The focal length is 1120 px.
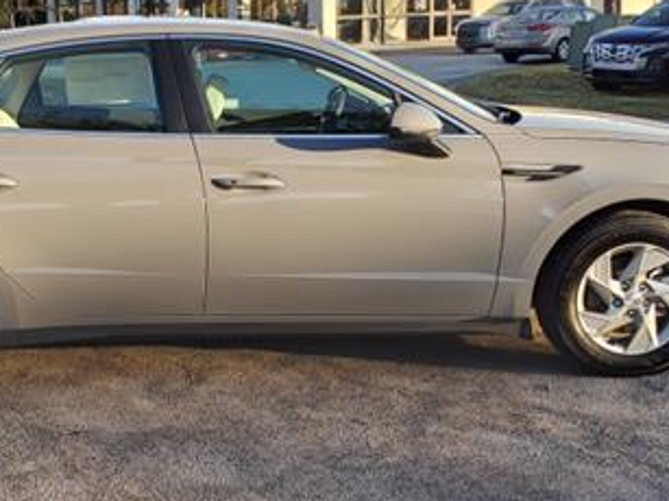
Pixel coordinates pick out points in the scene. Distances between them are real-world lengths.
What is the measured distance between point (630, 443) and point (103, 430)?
2.03m

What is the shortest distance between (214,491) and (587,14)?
27.3 metres

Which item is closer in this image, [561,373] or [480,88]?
[561,373]

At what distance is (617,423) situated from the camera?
456 centimetres

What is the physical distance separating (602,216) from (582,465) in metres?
1.22

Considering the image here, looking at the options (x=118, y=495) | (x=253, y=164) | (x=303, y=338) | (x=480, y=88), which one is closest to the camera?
(x=118, y=495)

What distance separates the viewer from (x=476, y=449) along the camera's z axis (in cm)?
428

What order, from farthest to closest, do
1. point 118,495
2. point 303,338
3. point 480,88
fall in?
point 480,88 → point 303,338 → point 118,495

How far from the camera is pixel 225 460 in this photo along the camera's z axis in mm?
4134

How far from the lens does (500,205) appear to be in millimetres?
4790

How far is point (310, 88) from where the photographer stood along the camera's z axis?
482 centimetres

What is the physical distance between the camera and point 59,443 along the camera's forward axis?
4299 mm

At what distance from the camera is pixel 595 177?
4850 millimetres

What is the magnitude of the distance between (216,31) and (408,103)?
882 millimetres

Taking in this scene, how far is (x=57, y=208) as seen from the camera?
4.57 meters

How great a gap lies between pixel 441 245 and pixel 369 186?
1.28 feet

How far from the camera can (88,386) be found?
16.2 feet

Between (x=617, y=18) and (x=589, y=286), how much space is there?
20982 mm

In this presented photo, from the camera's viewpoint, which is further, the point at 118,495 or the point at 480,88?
the point at 480,88

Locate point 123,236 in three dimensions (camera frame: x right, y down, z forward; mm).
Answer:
(-879, -60, 4611)

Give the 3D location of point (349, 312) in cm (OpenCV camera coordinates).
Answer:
(6, 27, 482)

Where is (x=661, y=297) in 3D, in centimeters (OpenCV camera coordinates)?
(138, 20, 498)

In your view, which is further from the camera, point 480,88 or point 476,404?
point 480,88
